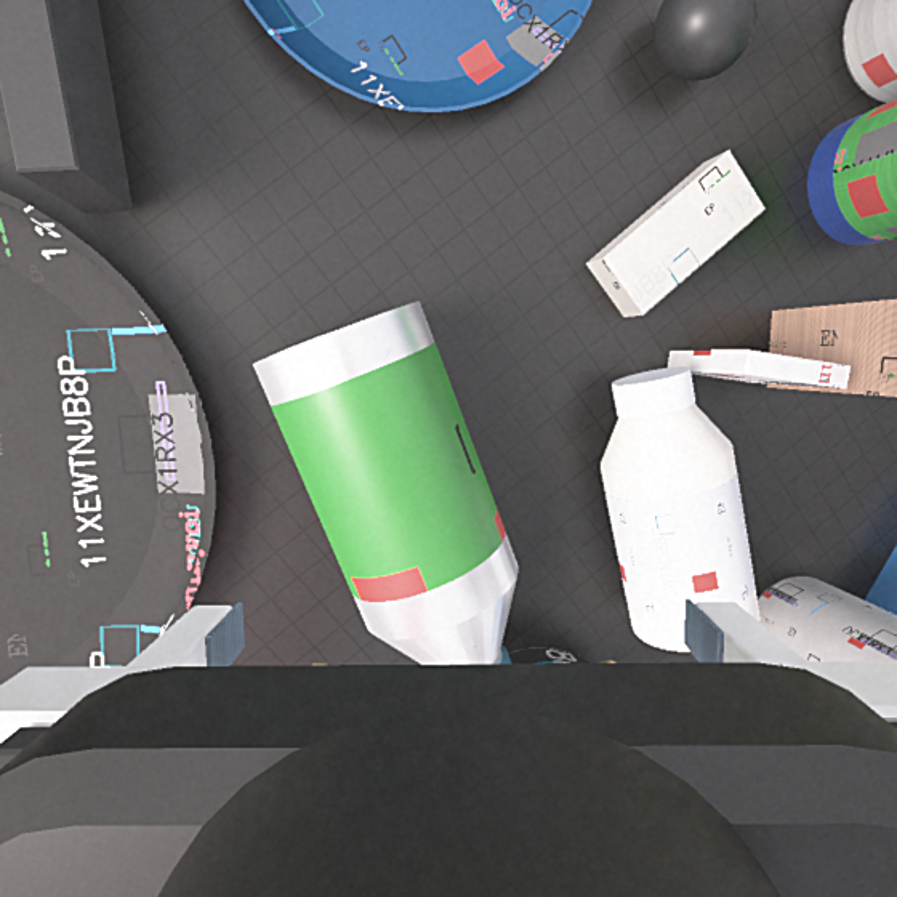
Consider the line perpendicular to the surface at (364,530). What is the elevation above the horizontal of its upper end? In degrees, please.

56 degrees

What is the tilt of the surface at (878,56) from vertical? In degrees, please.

0 degrees

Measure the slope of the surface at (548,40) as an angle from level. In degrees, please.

40 degrees

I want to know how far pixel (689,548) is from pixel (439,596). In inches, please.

3.9 inches

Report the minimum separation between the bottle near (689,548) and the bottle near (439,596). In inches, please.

1.8 inches

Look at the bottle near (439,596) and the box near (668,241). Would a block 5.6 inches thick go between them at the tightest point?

no

